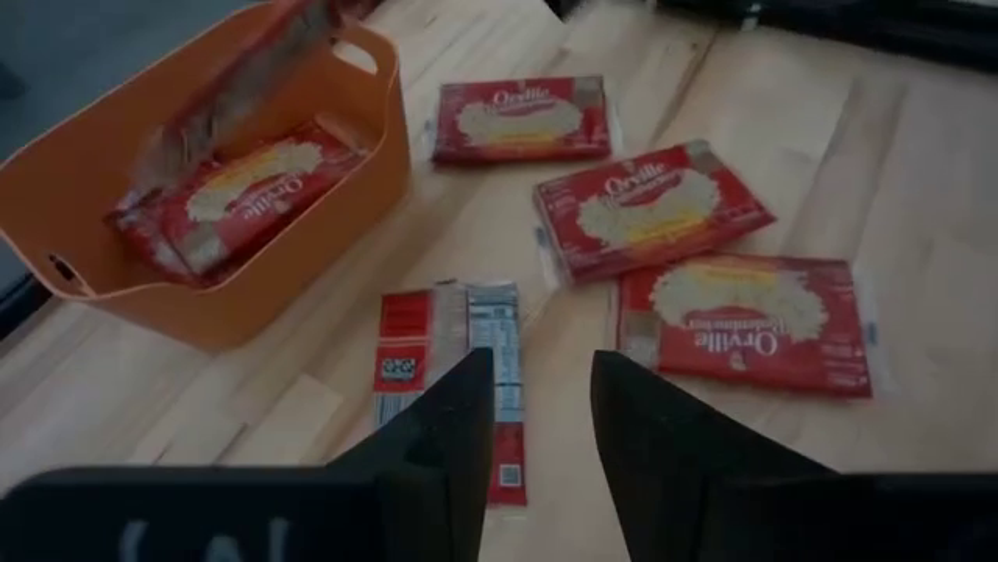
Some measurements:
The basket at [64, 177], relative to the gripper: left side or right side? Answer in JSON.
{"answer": "left"}
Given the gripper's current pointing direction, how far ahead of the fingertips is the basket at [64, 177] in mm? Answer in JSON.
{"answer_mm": 276}
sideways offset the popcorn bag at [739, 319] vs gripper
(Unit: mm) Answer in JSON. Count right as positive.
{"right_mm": 156}
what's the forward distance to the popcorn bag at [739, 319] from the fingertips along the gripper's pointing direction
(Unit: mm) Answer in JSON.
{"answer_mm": 229}
